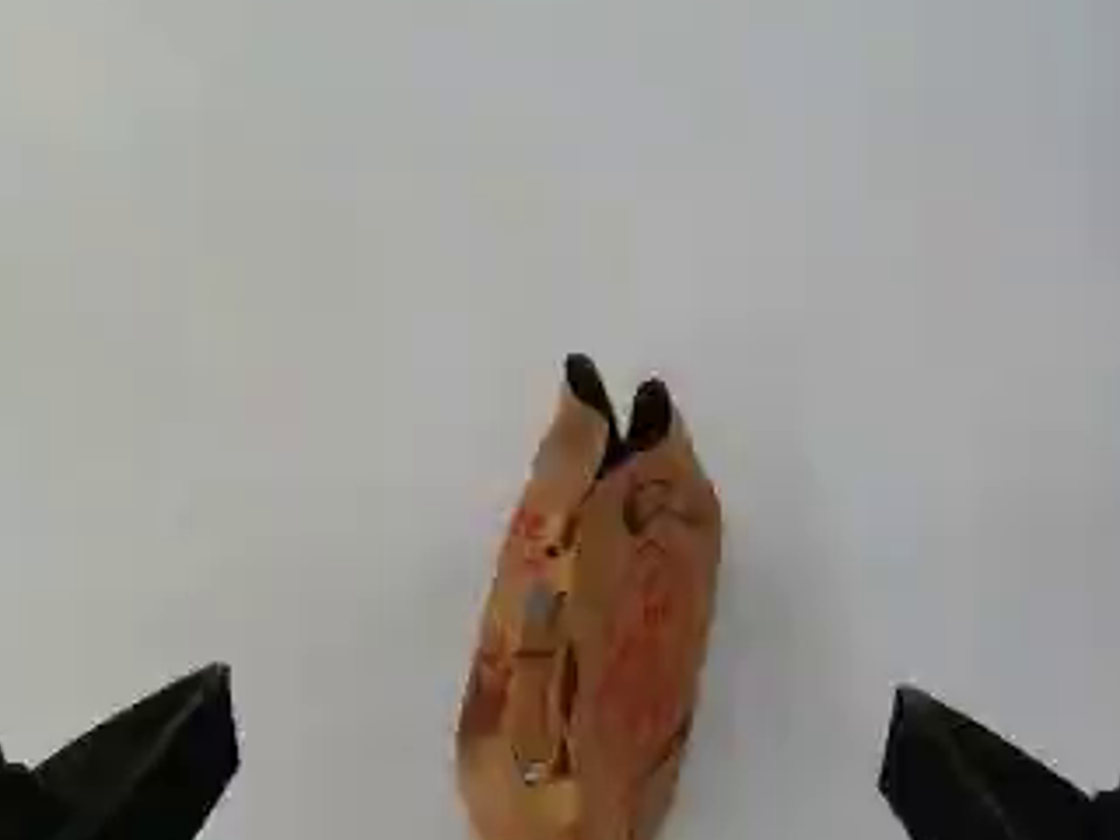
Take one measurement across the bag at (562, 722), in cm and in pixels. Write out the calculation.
Real size ≈ 18.5 cm
Endpoints: (460, 704), (683, 745)
Apparent size = √((683 - 460)² + (745 - 704)²) = 227 px
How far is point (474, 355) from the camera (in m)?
0.786
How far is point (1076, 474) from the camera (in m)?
0.783
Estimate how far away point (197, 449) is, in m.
0.773
